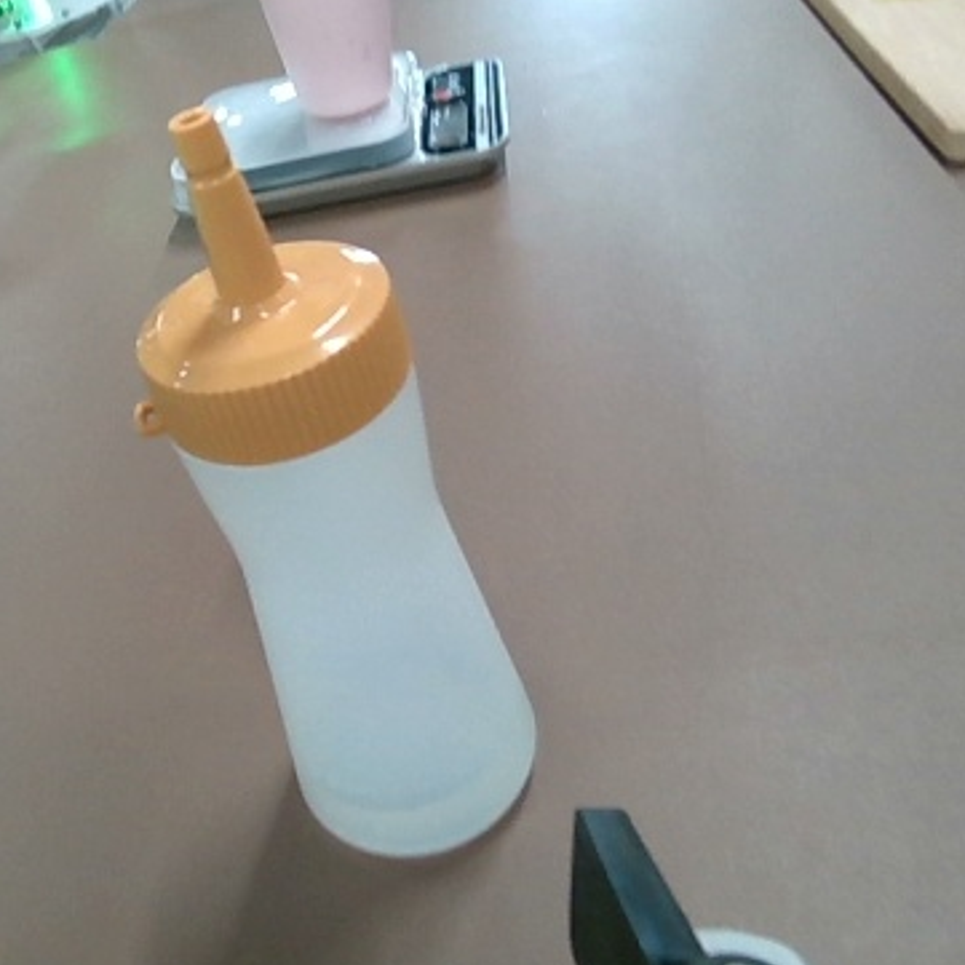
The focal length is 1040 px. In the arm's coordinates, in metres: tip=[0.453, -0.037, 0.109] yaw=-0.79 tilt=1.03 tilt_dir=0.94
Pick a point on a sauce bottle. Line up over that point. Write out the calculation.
Sauce bottle: at (340, 581)
Spot straight below the gripper: below the picture
Gap right in the picture ≈ 0.007 m
Gap up in the picture ≈ 0.062 m
Picture right, in the arm's axes = (cos(yaw), sin(yaw)) = (cos(-0.79), sin(-0.79)) = (0.704, -0.710)
Picture up, in the arm's axes = (-sin(yaw), cos(yaw)) = (0.710, 0.704)
Move = gap right × picture right + gap up × picture up = 0.007 × (0.704, -0.710) + 0.062 × (0.710, 0.704) = (0.049, 0.039) m
Goal = tip + move = (0.453, -0.037) + (0.049, 0.039) = (0.502, 0.002) m
Length of the move = √(0.049² + 0.039²) = 0.063 m
Lined up already (within 0.02 m)? 0.063 ≥ 0.02, so no
